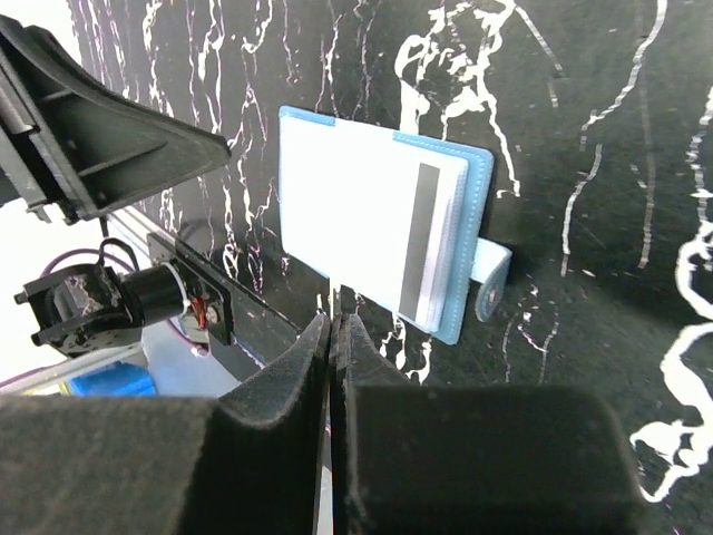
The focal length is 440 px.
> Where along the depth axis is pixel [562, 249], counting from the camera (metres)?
about 0.181 m
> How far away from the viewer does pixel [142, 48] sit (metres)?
about 0.421 m
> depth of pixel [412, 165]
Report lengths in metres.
about 0.214 m
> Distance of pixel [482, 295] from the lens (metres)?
about 0.208 m
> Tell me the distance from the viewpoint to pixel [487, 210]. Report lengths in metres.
about 0.201 m
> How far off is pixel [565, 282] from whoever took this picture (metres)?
about 0.184 m
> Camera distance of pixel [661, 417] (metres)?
about 0.171 m
